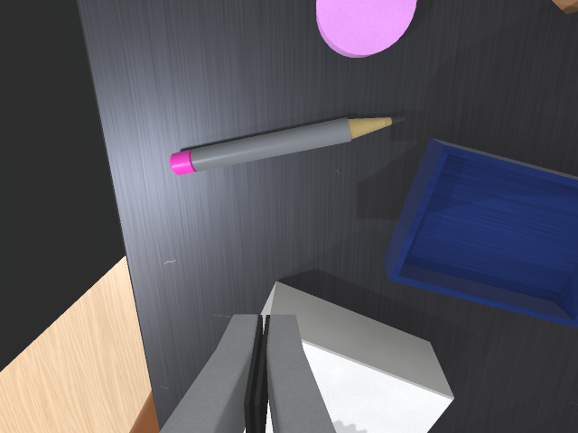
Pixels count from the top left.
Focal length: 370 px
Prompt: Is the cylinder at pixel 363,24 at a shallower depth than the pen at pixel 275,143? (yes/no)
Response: Yes.

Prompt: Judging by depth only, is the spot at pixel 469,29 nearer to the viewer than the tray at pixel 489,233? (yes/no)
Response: Yes.

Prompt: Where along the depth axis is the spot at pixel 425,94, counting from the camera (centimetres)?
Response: 16

